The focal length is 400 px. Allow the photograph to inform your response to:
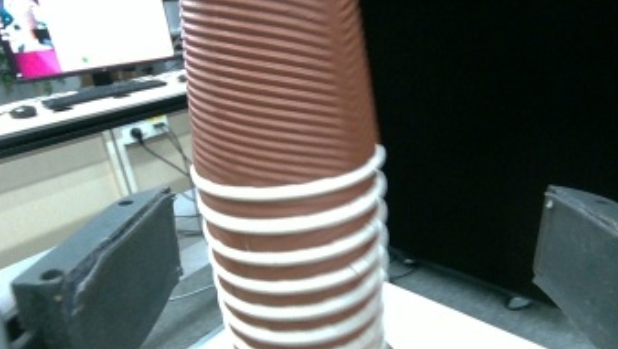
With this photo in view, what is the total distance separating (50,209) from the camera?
1.323 m

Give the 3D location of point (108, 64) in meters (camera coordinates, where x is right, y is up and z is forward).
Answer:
(-0.808, 0.444, 1.632)

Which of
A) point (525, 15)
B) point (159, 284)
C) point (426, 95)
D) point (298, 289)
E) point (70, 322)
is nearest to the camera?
point (70, 322)

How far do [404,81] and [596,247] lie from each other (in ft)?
3.692

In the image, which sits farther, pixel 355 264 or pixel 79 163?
pixel 79 163

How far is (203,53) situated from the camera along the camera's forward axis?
0.143m

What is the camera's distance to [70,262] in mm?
63

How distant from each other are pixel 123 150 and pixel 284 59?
1442mm

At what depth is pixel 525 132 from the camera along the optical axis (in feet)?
3.129

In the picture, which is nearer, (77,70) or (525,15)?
(525,15)

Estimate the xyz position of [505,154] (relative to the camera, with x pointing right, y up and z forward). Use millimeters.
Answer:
(514, 52, 1012)

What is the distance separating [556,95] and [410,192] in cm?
54.0

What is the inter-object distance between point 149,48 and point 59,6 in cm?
33.8

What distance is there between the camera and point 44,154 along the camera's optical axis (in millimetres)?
1281

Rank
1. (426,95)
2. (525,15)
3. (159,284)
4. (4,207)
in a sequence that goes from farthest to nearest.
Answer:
(4,207) → (426,95) → (525,15) → (159,284)

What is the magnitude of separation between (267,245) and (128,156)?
1433mm

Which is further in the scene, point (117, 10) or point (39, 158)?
point (117, 10)

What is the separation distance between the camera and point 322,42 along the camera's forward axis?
0.141 m

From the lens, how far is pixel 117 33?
1.625m

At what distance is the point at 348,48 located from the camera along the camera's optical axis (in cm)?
14.8

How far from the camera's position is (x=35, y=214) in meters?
1.299

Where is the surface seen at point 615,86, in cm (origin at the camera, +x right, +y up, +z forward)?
(63.5, 18.2, 79.0)

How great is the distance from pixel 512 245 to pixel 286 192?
1155mm
